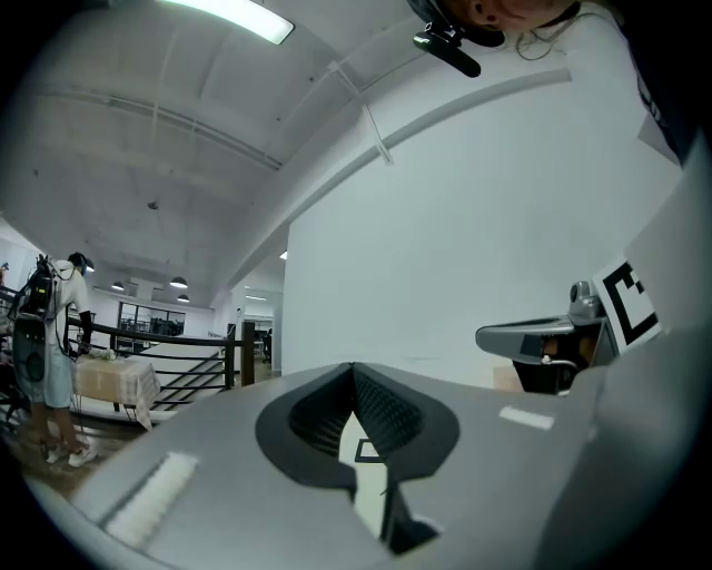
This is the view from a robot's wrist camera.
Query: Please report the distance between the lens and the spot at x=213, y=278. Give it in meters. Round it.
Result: 4.8 meters
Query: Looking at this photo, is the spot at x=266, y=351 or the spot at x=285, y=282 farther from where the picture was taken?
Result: the spot at x=266, y=351
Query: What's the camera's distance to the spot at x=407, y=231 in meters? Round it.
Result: 0.7 meters
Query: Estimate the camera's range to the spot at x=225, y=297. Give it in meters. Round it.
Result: 4.6 meters
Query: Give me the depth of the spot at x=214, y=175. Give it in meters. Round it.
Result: 2.0 meters
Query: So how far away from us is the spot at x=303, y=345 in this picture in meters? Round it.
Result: 1.0 meters
